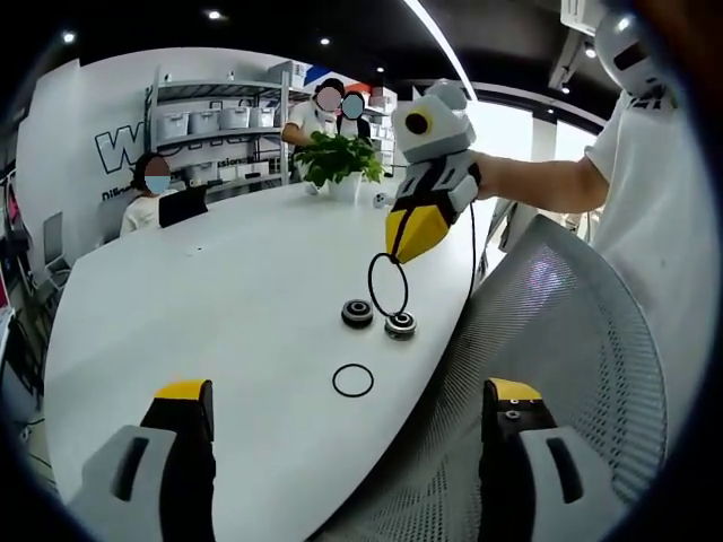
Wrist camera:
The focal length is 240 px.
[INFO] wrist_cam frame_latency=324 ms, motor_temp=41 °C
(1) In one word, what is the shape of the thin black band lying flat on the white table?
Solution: Circular
(2) I'm wondering how far the spot at pixel [451, 93] is from the potted plant located at [340, 159]. A rough figure will do.
Solution: 0.77 metres.
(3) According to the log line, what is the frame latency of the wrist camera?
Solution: 324 ms
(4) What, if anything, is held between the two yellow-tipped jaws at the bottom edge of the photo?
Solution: Nothing is held between those two jaws.
(5) Which is closer: the spot at pixel [289, 366], the spot at pixel [226, 156]?
Solution: The spot at pixel [289, 366].
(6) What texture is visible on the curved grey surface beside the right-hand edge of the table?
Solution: A perforated, mesh-like texture
(7) For this photo, is the potted plant located at [340, 159] or the spot at pixel [295, 86] closer to the camera?
Solution: The potted plant located at [340, 159].
